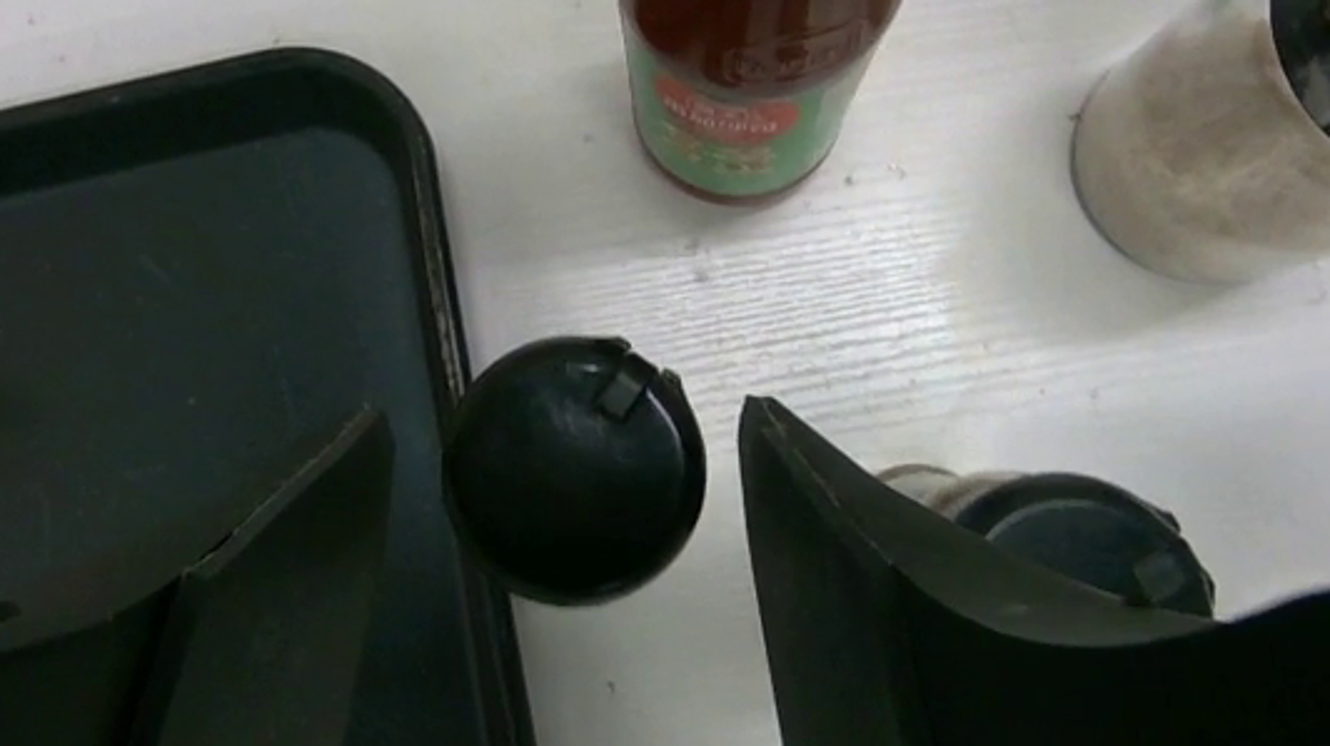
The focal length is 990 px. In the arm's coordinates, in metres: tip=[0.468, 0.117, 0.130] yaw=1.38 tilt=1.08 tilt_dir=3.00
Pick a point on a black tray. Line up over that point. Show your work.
Black tray: pixel (78, 308)
Going straight down, the gripper lands at: (563, 425)
Offset right in the picture ≈ -0.149 m
Offset up in the picture ≈ 0.043 m
Picture right, in the arm's axes = (cos(yaw), sin(yaw)) = (cos(1.38), sin(1.38)) = (0.190, 0.982)
Picture up, in the arm's axes = (-sin(yaw), cos(yaw)) = (-0.982, 0.190)
Move = offset right * picture right + offset up * picture up = -0.149 * (0.190, 0.982) + 0.043 * (-0.982, 0.190) = (-0.071, -0.138) m
New position = tip + move = (0.468, 0.117) + (-0.071, -0.138) = (0.397, -0.021) m
Length of the move = sqrt((-0.071)^2 + (-0.138)^2) = 0.155 m
Lined up already (within 0.02 m)? 0.155 >= 0.02, so no
